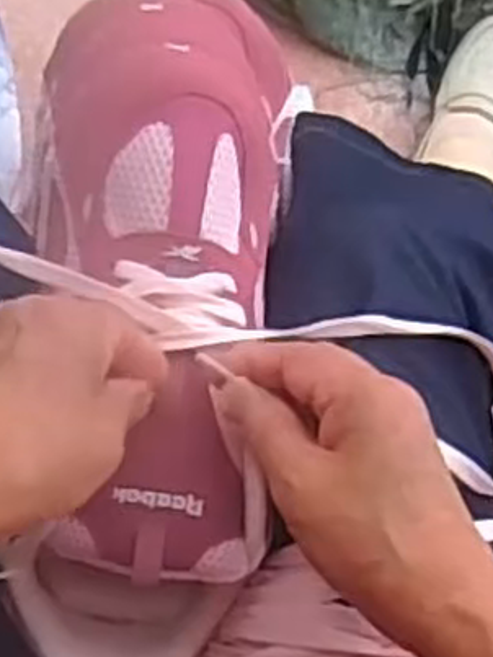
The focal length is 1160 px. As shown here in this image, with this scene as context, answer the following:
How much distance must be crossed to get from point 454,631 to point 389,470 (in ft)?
0.174

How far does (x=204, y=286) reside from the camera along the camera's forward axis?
1.499 feet

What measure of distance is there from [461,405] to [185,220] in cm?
14.6

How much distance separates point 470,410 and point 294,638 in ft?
0.437

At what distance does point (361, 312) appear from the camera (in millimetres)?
475

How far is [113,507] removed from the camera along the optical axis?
1.406 ft

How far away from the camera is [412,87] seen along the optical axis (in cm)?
96.4

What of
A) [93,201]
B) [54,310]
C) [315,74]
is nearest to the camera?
[54,310]

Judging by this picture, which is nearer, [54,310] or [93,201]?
[54,310]

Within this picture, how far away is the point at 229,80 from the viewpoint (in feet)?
1.599

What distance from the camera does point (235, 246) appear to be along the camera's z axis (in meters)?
0.478

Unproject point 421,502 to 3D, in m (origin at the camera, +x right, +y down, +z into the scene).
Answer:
(0.055, 0.055, 0.370)

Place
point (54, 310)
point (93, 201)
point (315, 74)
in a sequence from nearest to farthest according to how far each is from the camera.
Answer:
point (54, 310) < point (93, 201) < point (315, 74)

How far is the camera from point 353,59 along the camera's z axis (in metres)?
0.969

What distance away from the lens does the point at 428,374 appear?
0.491 meters

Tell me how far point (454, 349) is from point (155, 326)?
135mm

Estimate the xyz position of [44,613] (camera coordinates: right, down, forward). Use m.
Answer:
(-0.082, 0.116, 0.464)

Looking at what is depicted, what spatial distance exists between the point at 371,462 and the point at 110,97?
197mm

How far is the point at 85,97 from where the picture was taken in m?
0.486

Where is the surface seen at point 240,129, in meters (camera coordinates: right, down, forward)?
(-0.003, -0.081, 0.474)

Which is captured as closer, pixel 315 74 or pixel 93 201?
pixel 93 201
